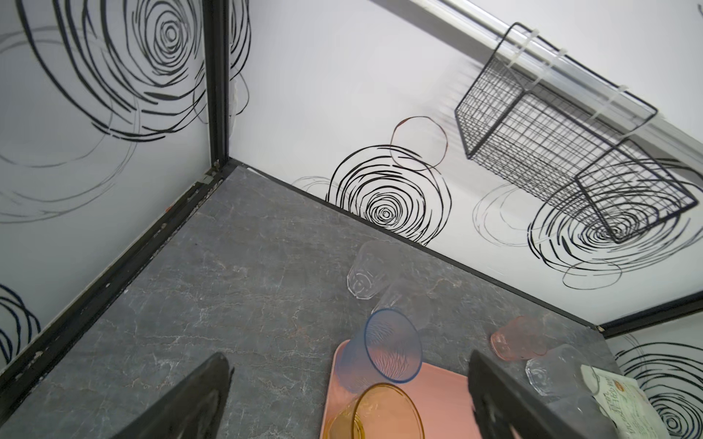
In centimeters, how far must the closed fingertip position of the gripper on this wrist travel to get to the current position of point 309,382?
34.1

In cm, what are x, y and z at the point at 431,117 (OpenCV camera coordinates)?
(16.3, -19.6, 48.8)

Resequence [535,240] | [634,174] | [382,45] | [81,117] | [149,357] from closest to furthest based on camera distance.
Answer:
[81,117]
[149,357]
[382,45]
[634,174]
[535,240]

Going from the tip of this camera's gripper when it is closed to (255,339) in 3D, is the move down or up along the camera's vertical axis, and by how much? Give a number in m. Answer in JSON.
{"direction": "down", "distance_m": 0.120}

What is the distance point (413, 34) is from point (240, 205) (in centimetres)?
44.0

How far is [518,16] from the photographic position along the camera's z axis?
36.1 cm

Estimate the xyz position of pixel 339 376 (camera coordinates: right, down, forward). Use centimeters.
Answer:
(-1.5, 22.2, 38.0)

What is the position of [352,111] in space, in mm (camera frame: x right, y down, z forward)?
(5, -217, 514)

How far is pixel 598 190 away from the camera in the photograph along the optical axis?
507mm

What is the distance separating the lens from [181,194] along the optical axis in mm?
535

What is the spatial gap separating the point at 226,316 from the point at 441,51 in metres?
0.541

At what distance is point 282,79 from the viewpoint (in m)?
0.503

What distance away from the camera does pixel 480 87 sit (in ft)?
1.302

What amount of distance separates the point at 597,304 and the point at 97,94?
1.154 meters

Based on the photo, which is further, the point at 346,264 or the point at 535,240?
the point at 535,240

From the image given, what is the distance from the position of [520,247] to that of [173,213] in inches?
32.22

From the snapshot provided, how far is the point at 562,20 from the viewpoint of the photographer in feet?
1.159

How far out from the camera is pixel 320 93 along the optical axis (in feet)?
1.653

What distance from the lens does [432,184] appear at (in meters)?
0.582

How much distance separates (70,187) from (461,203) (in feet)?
2.249

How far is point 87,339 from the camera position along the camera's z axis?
1.035 feet

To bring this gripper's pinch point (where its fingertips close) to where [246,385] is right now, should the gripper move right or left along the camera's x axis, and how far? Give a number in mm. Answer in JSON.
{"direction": "left", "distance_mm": 144}

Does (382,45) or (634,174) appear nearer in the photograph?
(382,45)

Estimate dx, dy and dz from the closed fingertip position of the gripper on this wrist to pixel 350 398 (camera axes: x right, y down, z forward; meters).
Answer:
(0.002, 0.205, 0.288)

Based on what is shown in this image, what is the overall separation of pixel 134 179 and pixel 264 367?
34.8 cm

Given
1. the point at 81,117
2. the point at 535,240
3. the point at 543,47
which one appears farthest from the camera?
the point at 535,240

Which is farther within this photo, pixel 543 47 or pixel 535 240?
pixel 535 240
